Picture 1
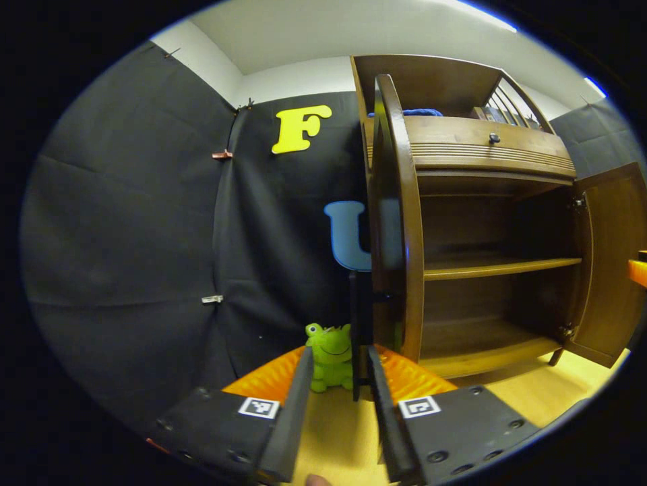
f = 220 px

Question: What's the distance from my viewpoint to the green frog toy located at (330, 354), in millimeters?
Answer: Around 506 millimetres.

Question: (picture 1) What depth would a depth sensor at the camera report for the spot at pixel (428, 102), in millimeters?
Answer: Around 688 millimetres.

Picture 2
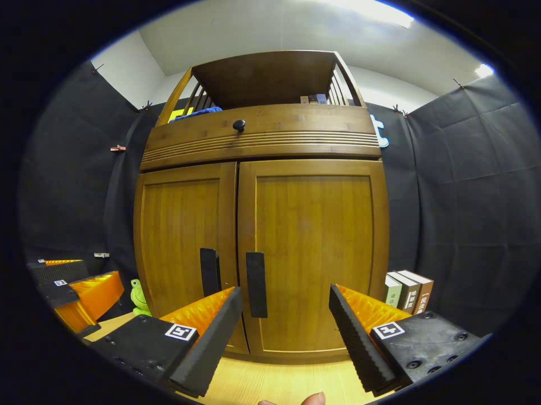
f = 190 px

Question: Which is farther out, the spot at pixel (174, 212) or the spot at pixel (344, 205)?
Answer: The spot at pixel (174, 212).

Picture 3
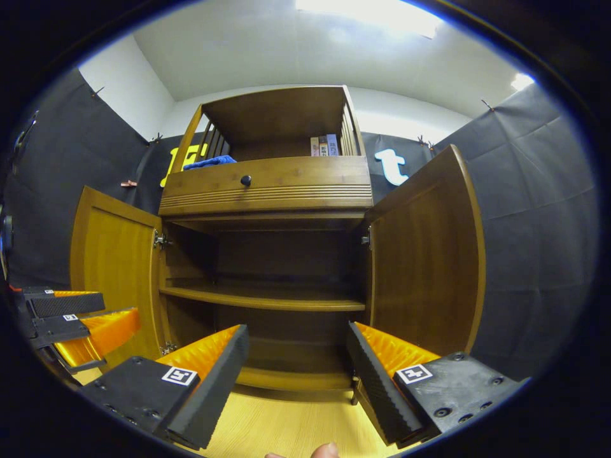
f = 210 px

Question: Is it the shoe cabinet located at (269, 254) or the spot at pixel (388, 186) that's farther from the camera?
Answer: The spot at pixel (388, 186).

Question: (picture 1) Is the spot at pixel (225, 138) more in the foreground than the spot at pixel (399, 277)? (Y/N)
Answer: N.

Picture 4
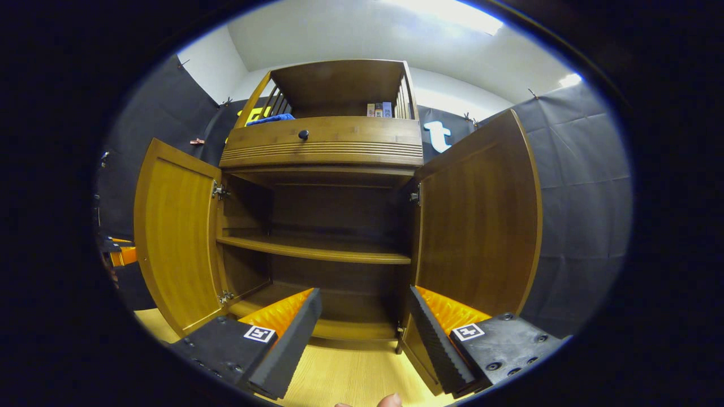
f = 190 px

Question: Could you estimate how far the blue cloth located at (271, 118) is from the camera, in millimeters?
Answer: Around 463 millimetres.

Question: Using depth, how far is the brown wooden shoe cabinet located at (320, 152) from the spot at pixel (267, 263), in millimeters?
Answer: Around 624 millimetres.

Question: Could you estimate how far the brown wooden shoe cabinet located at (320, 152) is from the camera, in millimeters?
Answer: Around 402 millimetres.

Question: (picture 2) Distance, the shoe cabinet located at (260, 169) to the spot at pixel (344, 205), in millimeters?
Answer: Around 168 millimetres.

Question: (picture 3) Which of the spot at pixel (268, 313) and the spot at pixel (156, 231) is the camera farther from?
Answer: The spot at pixel (268, 313).

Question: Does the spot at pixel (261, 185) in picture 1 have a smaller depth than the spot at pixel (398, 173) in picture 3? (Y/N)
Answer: Y.

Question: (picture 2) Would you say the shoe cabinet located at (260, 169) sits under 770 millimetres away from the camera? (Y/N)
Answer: Y.

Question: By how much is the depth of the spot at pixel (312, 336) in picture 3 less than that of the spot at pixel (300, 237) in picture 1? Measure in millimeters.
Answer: 219 millimetres.

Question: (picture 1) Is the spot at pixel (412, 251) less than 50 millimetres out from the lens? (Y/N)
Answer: N.

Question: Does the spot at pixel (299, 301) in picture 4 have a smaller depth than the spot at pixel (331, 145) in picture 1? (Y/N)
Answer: Y.

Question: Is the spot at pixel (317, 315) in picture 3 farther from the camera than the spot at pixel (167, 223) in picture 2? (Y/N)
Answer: Y.

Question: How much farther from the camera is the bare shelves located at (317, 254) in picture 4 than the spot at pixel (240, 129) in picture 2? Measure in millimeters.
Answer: 60 millimetres.

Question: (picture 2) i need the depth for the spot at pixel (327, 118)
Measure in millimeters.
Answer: Around 336 millimetres.

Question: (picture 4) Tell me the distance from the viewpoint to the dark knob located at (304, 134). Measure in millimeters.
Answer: Around 390 millimetres.

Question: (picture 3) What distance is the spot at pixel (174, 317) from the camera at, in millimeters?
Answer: Around 471 millimetres.

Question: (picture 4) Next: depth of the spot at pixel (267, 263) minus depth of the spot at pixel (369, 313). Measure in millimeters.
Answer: Around 174 millimetres.

